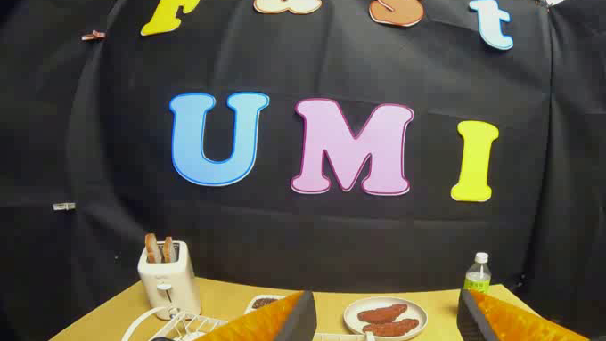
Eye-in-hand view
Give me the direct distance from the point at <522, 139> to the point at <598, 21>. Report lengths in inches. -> 26.6
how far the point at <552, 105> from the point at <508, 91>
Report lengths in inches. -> 8.7
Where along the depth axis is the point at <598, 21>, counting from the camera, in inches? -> 19.9
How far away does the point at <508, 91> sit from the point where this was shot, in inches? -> 31.8
